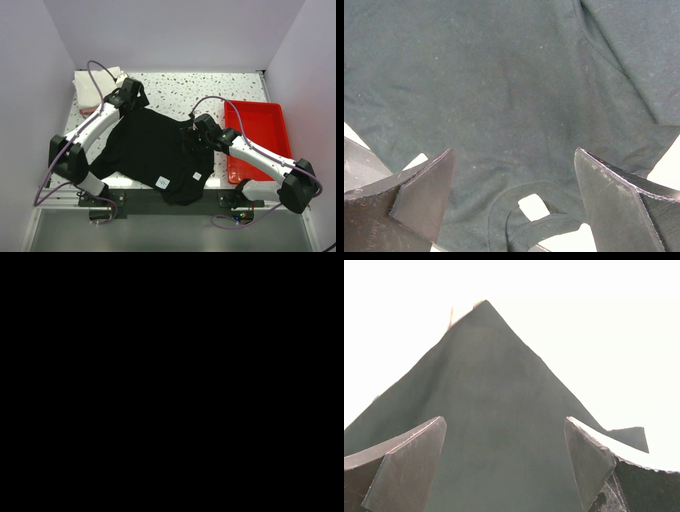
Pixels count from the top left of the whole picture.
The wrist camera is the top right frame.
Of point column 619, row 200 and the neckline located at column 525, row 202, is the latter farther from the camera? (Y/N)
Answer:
Y
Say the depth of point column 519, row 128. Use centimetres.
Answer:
Around 24.9 centimetres.
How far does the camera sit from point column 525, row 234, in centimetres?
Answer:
It's 28.9 centimetres away.
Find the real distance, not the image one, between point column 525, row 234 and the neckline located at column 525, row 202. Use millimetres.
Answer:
Estimated: 53 millimetres.
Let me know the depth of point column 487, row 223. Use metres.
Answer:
Looks like 0.302 metres.
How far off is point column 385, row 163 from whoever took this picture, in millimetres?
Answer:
Point column 385, row 163 sits about 328 millimetres away.
